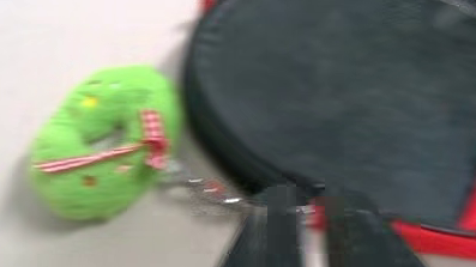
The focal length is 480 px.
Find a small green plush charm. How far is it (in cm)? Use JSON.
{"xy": [84, 182], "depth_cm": 17.0}
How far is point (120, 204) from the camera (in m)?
0.180
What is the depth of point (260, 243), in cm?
7.3
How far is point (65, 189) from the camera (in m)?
0.169
